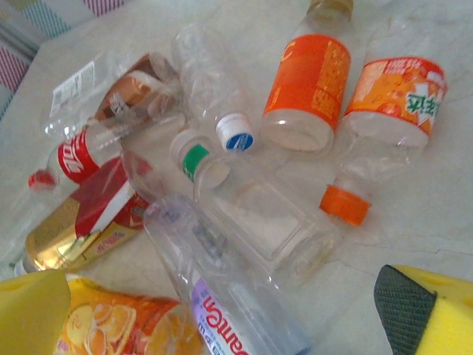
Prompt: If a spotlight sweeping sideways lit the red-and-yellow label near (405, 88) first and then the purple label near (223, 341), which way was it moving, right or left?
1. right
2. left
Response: 2. left

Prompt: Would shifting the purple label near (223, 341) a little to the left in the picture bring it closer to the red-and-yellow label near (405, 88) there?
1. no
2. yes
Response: 1. no

